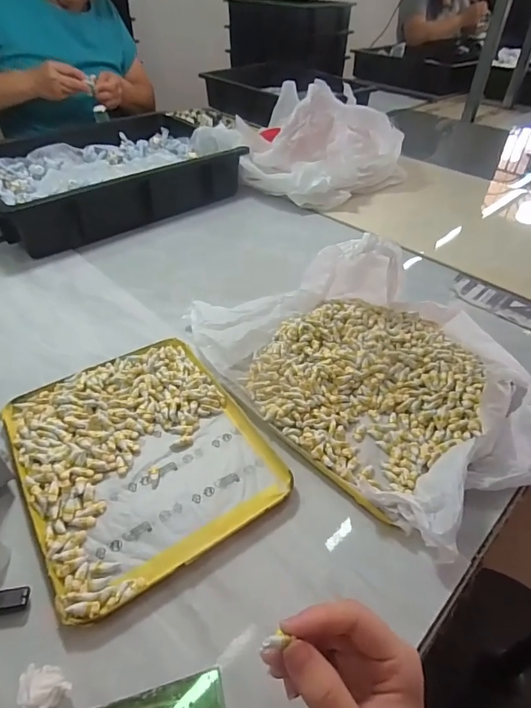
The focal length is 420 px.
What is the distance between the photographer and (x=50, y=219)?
63.1 cm

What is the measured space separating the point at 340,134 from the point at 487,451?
0.66 meters

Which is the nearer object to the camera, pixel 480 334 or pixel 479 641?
pixel 480 334

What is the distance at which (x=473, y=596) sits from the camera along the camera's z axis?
1007 mm

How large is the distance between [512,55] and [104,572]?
1.99 m

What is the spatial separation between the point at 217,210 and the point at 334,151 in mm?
253

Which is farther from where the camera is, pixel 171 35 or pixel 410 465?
pixel 171 35

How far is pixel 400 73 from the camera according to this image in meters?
1.70

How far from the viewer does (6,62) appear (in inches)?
38.88

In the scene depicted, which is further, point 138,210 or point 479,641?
point 479,641

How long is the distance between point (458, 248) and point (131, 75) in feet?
5.63

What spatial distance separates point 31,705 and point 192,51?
7.118 ft

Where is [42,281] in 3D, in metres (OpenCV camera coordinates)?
(-0.329, -0.106, 0.627)

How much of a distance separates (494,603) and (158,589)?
3.243 feet

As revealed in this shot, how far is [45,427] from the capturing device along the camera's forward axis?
41.1cm

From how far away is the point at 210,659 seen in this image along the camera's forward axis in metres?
0.29

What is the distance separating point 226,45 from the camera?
1740 mm

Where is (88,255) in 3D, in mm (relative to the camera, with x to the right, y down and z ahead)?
(-283, -158, 679)

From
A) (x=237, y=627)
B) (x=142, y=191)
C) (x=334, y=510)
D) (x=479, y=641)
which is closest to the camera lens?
(x=237, y=627)

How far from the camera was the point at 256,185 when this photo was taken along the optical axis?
32.30 inches

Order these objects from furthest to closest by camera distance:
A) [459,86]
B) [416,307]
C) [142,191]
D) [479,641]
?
[459,86], [479,641], [142,191], [416,307]

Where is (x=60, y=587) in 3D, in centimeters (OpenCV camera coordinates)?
(-14.9, 17.0, 30.9)

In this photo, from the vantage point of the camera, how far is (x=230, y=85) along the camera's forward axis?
1.24 meters
